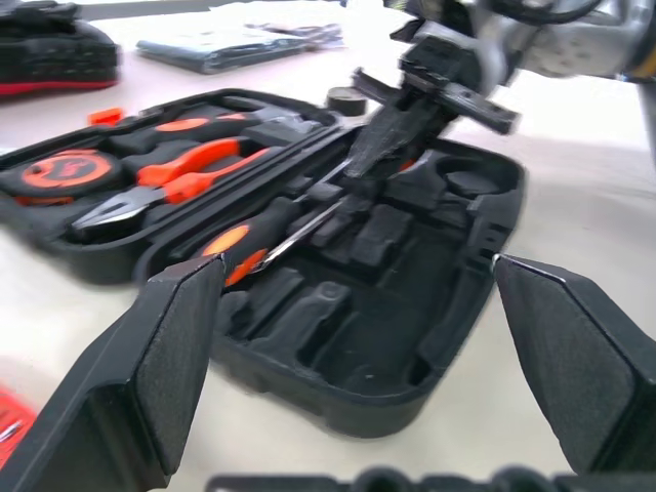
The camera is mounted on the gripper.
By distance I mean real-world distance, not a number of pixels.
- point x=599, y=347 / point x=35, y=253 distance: 25.6cm
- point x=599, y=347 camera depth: 6.6cm
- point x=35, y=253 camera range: 21.9cm
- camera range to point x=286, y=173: 26.0cm
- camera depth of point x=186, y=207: 21.6cm
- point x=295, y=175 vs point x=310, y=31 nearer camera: point x=295, y=175
